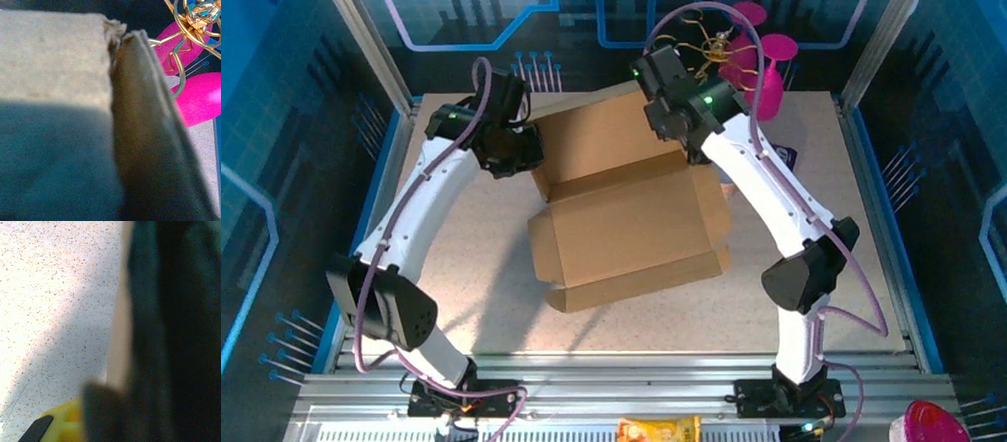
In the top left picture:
- Which is closer to where the photo was taken from, the spot at pixel [203, 69] or the spot at pixel [185, 104]?
A: the spot at pixel [185, 104] B: the spot at pixel [203, 69]
- A
- At what distance from the camera does the spot at pixel [204, 80] appear?
A: 0.296 m B: 0.503 m C: 0.855 m
- A
- From this vantage point, how far off is the spot at pixel [213, 76]?
A: 0.184 m B: 0.472 m C: 0.295 m D: 0.757 m
- C
- Please tell me the depth of the spot at pixel [198, 95] as seen from the camera.
A: 0.293 m B: 0.061 m C: 0.134 m
- A
- distance from camera to the spot at pixel [215, 69]?
A: 0.547 m B: 0.292 m
- A
